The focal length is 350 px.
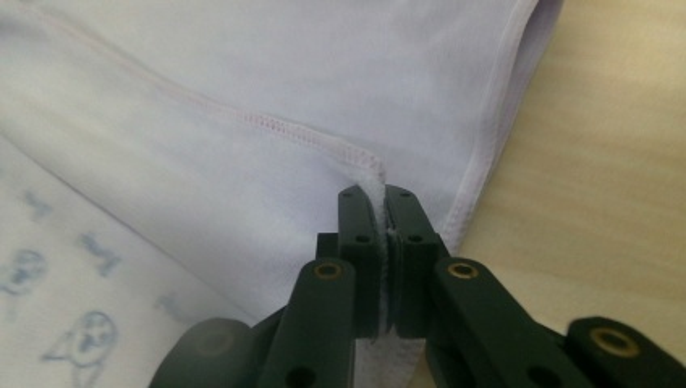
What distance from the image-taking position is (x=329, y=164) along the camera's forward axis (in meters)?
0.127

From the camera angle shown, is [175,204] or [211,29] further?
[211,29]

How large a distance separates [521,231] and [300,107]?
9.9cm

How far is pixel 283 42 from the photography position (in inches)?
6.76

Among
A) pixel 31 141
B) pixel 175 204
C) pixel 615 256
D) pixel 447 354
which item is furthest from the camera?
pixel 31 141

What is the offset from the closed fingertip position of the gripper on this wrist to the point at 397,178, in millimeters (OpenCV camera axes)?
(9, -12, 5)

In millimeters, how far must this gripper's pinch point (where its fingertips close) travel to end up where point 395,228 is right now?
30

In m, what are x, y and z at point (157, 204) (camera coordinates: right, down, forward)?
(-0.075, 0.004, 0.142)

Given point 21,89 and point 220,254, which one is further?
point 21,89

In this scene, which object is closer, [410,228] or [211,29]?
[410,228]

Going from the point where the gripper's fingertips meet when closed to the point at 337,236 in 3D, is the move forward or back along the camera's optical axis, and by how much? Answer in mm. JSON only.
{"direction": "back", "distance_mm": 26}

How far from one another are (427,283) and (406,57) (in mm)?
106

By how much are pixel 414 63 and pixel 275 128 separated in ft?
0.207

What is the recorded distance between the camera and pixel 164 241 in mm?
135

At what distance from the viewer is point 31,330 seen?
0.442ft

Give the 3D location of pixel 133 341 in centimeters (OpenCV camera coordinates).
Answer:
(-7.1, 5.1, 11.9)

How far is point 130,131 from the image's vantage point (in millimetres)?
172

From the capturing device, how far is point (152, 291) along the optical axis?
0.419ft

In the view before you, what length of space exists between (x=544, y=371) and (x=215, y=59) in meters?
0.185

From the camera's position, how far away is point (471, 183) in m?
0.103

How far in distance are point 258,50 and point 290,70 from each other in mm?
23

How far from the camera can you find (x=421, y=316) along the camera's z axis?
0.076m

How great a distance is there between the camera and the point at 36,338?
132 mm

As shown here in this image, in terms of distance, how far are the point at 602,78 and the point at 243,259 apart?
0.491 ft

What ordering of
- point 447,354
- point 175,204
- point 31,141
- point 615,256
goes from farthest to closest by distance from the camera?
point 31,141 > point 175,204 > point 615,256 > point 447,354

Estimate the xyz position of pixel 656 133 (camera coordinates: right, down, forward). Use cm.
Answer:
(10.8, -2.1, 12.0)

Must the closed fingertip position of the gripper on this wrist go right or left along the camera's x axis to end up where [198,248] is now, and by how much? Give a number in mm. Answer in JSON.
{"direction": "left", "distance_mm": 61}
